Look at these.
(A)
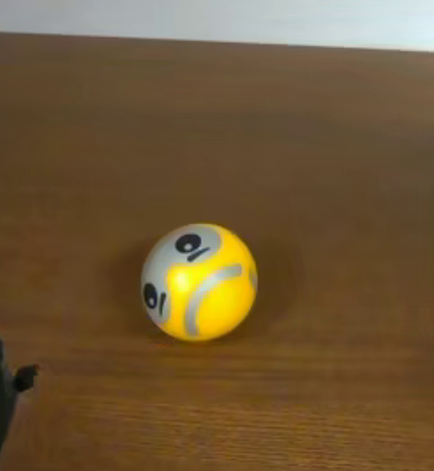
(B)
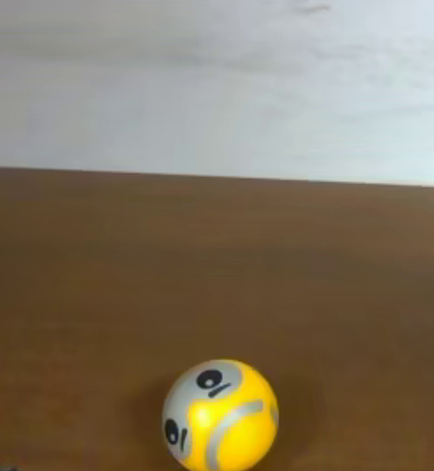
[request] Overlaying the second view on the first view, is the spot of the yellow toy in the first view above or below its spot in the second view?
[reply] Above.
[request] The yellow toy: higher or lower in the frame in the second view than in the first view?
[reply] Lower.
